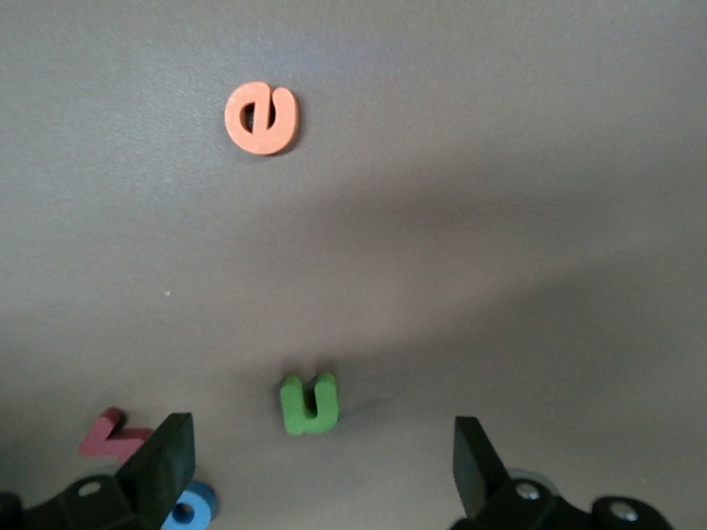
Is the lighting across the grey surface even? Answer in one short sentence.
No, soft dark shadows fall across parts of it.
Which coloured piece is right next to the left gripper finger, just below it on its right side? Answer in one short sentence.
The blue ring-shaped piece is next to the left gripper finger.
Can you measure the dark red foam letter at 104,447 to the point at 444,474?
They're about 5.9 in apart.
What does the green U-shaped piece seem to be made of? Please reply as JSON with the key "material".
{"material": "foam"}
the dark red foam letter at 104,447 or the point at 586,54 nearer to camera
The point at 586,54 is closer to the camera.
